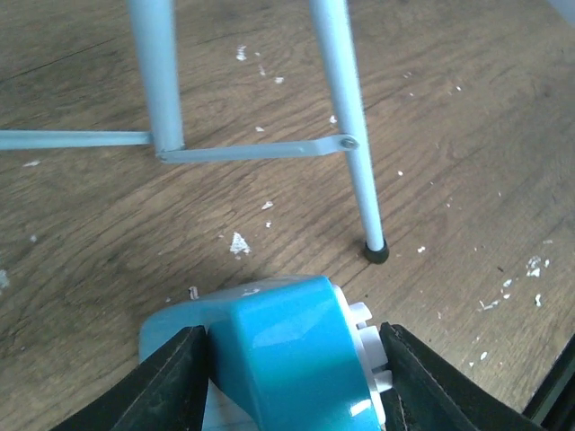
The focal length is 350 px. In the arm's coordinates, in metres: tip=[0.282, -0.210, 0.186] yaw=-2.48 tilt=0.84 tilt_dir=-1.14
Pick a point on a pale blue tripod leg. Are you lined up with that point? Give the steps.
Pale blue tripod leg: at (153, 20)
Spot straight below the gripper: (293, 346)
Error right in the picture ≈ -0.057 m
Error up in the picture ≈ 0.134 m
Picture right, in the arm's axes = (cos(yaw), sin(yaw)) = (cos(-2.48), sin(-2.48)) = (-0.789, -0.614)
Picture up, in the arm's axes = (-sin(yaw), cos(yaw)) = (0.614, -0.789)
Move = error right * picture right + error up * picture up = -0.057 * (-0.789, -0.614) + 0.134 * (0.614, -0.789) = (0.127, -0.071) m
Target = tip + move = (0.282, -0.210) + (0.127, -0.071) = (0.409, -0.281) m
Length of the move = sqrt(0.127^2 + (-0.071)^2) = 0.145 m
Lined up (within 0.02 m)? 0.145 >= 0.02, so no
